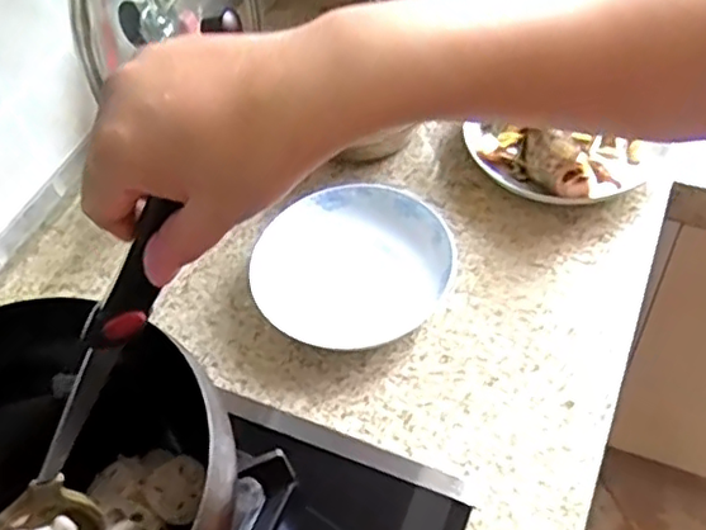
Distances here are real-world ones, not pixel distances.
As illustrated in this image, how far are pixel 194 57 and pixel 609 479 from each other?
1.349m

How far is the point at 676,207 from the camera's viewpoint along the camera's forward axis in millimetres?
801

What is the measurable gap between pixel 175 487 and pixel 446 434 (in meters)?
0.235

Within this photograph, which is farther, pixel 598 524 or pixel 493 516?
pixel 598 524

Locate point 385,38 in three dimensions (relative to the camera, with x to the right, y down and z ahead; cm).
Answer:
(1.2, -8.0, 25.8)

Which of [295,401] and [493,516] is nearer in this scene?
[493,516]

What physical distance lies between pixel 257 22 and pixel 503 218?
38.3cm

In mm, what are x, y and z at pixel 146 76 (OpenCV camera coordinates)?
(-76, -69, 270)

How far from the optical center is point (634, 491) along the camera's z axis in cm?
140.1

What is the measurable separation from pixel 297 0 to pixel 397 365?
1.860 feet

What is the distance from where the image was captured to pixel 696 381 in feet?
3.967

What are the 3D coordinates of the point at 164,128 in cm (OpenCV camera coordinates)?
(-6.7, -4.8, 25.9)

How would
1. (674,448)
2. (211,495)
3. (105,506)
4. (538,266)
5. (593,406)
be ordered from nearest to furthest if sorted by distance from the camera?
(211,495)
(105,506)
(593,406)
(538,266)
(674,448)

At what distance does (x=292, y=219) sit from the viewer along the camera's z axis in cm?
76.4

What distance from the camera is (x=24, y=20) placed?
0.692 m

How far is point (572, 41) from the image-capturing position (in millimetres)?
277

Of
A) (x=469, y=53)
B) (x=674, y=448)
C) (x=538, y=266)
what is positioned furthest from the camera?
(x=674, y=448)

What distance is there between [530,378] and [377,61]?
1.523 ft

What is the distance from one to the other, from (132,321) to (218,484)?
0.517 ft

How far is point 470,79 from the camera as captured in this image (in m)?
0.278

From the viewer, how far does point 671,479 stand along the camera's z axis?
4.689 feet

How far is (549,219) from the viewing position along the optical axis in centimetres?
76.1

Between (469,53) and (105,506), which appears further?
(105,506)
